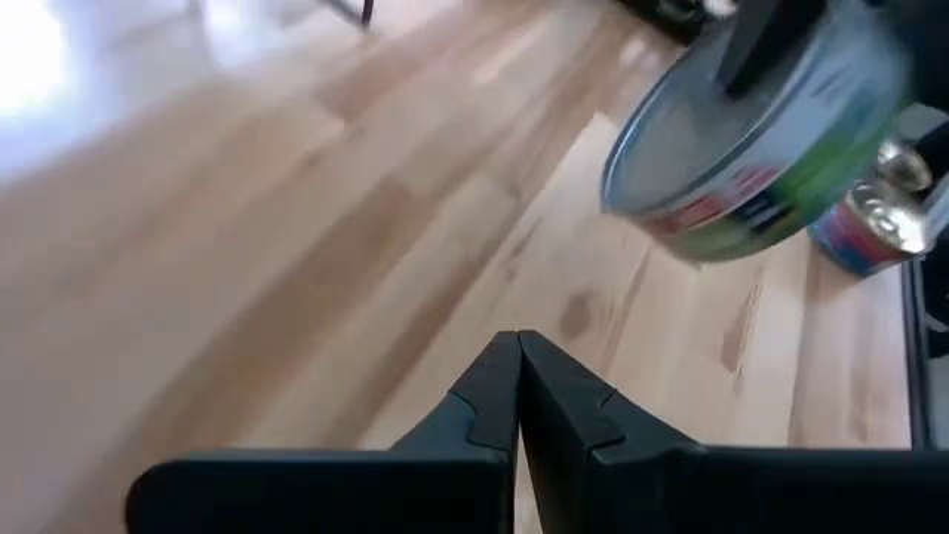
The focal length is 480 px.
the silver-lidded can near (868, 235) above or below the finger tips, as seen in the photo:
above
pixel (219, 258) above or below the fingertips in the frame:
above
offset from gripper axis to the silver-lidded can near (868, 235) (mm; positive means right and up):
307, -49
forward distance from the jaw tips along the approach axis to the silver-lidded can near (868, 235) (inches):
11.0
